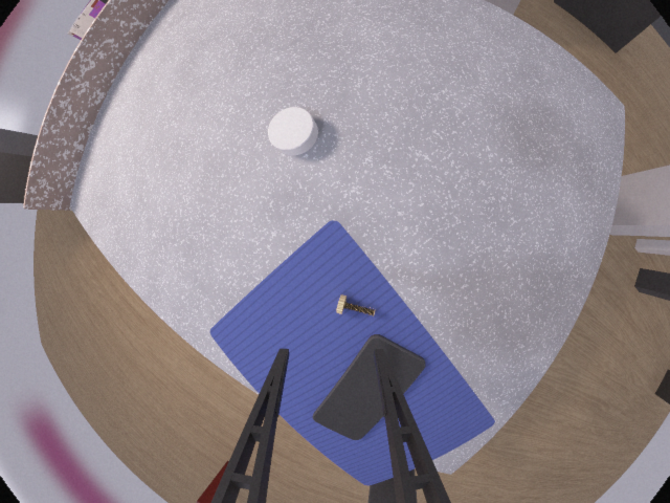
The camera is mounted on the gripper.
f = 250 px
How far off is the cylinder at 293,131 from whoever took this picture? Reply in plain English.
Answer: Somewhere near 23.2 cm.
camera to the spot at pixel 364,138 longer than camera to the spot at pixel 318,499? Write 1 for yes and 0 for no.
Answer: 0
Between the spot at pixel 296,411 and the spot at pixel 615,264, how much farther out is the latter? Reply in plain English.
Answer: The spot at pixel 615,264 sits 47.2 cm further back.
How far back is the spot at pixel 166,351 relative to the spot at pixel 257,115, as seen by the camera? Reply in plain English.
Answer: Close to 98.7 cm.
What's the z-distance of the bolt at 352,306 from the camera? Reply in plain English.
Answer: Roughly 24.2 cm.
